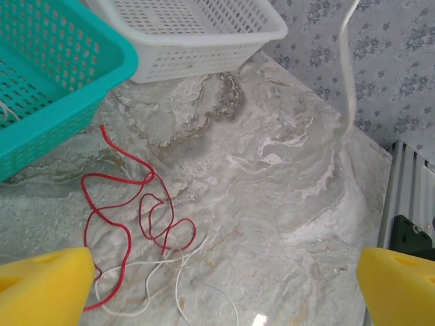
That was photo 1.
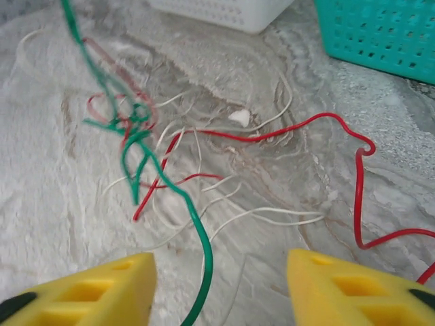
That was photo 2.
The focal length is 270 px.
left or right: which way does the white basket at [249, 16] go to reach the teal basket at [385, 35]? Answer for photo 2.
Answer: Right.
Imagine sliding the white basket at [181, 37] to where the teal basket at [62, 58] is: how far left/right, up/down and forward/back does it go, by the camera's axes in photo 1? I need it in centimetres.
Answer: Left: 12.7 cm / down: 2.2 cm / back: 0.2 cm.
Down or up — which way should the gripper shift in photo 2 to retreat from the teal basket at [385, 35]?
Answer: Down.
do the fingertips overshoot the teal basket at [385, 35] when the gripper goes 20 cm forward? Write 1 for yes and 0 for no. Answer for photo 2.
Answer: 1
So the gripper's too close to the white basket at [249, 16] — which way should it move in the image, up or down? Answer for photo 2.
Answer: Down.
